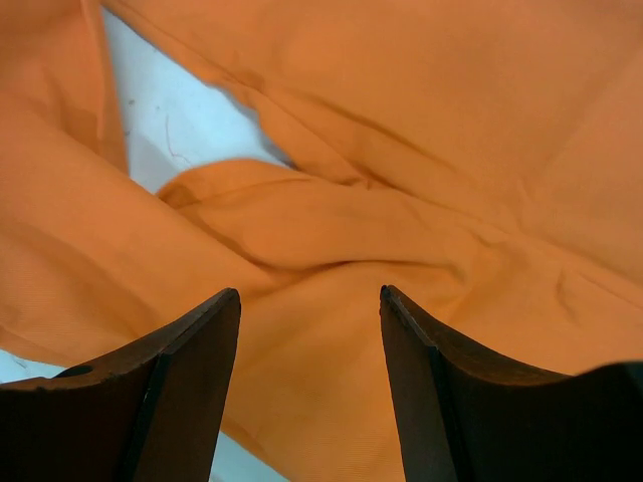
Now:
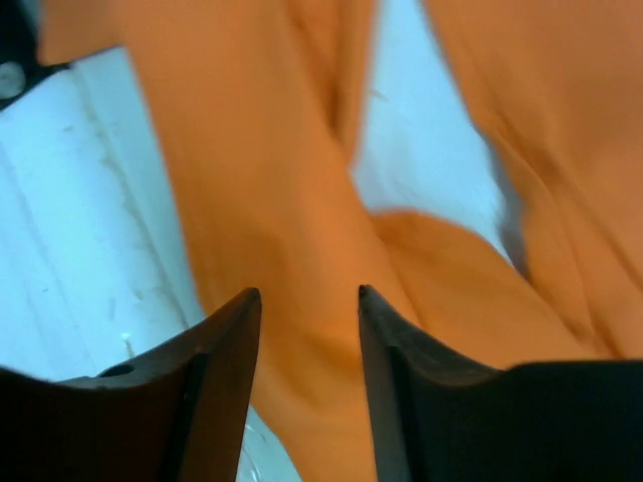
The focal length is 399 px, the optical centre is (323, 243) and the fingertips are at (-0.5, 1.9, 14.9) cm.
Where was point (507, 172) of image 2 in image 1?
[239, 99]
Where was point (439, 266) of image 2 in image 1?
[225, 195]
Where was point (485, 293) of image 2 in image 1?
[267, 194]
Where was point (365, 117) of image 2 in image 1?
[126, 125]
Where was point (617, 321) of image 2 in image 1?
[367, 155]
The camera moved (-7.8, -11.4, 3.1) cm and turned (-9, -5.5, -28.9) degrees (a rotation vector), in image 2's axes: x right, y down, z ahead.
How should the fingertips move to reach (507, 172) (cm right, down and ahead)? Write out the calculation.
Match in image 1: (239, 99)
Lens distortion: small
With the camera's turn undone = (239, 99) rotated by (9, 5.5, 28.9) degrees = (373, 12)
Shift in y = 12 - 172 = -160 px
Pixels from centre = 12 - 243 = -231 px
Depth = (focal length * move down - pixels from centre * move ahead) / shift = (399 * (-11.4) - (-231) * 3.1) / (-160) = (-4548.6 - (-716.1)) / (-160) = -3832.5 / (-160) = 24.0 cm
Right of the camera: about 11.2 cm
Down from the camera: about -4.3 cm
From the fingertips = (right, down, depth) - fingertips = (11.2, -4.3, 24.0) - (-0.5, 1.9, 14.9) = (11.7, -6.2, 9.1) cm
Between the fingers? no
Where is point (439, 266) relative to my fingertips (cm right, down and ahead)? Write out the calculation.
Match in image 1: (225, 195)
Lens distortion: small
With the camera's turn undone = (225, 195) rotated by (9, 5.5, 28.9) degrees = (312, 100)
Shift in y = 100 - 266 = -166 px
Pixels from centre = 100 - 243 = -143 px
Depth = (focal length * move down - pixels from centre * move ahead) / shift = (399 * (-11.4) - (-143) * 3.1) / (-166) = (-4548.6 - (-443.3)) / (-166) = -4105.3 / (-166) = 24.7 cm
Right of the camera = (x - centre x) * depth / focal length = (439 - 323) * 24.7 / 399 = 7.2 cm
Down from the camera = (y - centre y) * depth / focal length = (266 - 243) * 24.7 / 399 = 1.4 cm
From the fingertips = (right, down, depth) - fingertips = (7.2, 1.4, 24.7) - (-0.5, 1.9, 14.9) = (7.7, -0.5, 9.8) cm
Between the fingers? no
